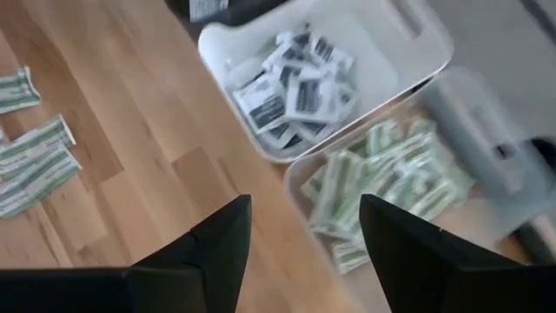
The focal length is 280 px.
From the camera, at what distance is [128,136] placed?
0.987 ft

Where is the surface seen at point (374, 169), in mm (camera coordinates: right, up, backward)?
(85, -13, -261)

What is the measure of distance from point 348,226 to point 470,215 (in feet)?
0.487

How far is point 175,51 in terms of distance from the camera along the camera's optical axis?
31.8 centimetres

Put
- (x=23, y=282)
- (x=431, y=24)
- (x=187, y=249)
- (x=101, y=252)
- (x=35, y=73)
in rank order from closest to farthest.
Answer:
1. (x=23, y=282)
2. (x=187, y=249)
3. (x=431, y=24)
4. (x=101, y=252)
5. (x=35, y=73)

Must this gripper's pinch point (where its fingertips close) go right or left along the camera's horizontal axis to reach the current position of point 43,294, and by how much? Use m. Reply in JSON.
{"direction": "left", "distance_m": 0.041}

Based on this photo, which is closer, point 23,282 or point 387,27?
point 23,282

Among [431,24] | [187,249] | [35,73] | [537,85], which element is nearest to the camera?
[187,249]

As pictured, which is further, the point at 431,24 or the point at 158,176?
the point at 158,176

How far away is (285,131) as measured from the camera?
0.938 feet

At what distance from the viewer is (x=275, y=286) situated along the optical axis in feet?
0.935

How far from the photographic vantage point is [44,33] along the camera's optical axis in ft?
1.025

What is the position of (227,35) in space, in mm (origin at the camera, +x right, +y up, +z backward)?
(-51, 111, -257)

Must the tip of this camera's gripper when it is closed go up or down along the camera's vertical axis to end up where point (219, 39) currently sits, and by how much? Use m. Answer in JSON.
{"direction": "up", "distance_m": 0.123}

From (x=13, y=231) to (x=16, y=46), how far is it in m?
0.201

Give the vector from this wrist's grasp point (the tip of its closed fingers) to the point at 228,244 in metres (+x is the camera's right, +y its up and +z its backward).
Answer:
(-0.025, -0.005, 0.035)

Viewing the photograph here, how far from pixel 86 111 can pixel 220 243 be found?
0.315 meters

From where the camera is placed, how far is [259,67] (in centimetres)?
29.7

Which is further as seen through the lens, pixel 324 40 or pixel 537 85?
pixel 537 85

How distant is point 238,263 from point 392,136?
0.791ft

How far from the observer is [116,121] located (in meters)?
0.302

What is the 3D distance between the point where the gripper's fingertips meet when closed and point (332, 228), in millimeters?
172

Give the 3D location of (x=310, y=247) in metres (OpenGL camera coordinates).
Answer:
(0.029, -0.095, -0.293)

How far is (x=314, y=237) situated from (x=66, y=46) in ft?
1.136

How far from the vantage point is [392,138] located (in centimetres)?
28.5

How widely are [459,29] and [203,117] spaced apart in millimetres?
345

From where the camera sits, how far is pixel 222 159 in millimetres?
302
